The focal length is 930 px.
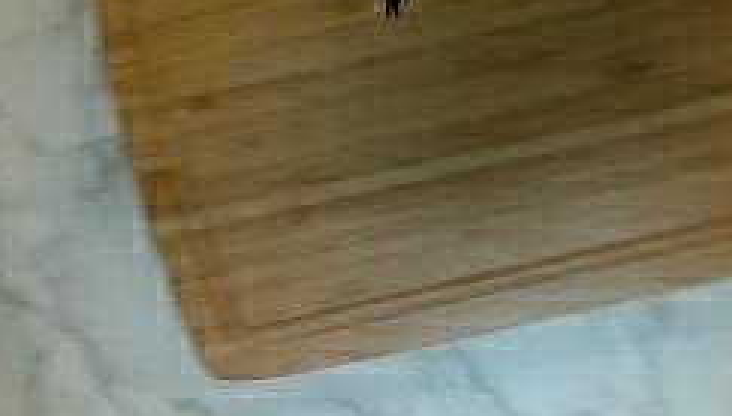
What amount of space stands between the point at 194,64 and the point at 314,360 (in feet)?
0.468

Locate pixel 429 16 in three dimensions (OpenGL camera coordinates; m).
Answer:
(0.028, 0.086, -0.415)

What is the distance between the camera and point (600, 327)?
0.400m

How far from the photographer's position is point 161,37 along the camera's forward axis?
1.410ft

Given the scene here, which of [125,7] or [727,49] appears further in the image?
[125,7]

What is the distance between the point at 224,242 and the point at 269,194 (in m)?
0.029

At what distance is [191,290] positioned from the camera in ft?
1.359

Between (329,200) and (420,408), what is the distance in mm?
100

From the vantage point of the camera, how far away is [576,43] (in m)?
0.405

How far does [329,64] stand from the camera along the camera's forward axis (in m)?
0.418

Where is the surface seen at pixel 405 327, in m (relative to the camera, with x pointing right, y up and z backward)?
(0.017, -0.051, -0.400)

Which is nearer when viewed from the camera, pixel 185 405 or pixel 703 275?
pixel 703 275

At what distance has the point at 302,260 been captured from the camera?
16.08 inches

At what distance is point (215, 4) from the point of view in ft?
1.404

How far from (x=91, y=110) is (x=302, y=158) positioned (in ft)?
0.355

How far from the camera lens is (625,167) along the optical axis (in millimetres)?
395

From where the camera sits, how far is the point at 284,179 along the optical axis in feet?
1.358

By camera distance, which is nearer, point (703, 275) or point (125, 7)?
point (703, 275)

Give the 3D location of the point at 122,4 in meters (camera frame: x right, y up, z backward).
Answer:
(-0.110, 0.093, -0.434)

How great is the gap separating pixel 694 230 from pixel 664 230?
0.013 metres

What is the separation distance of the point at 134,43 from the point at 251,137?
2.75 inches
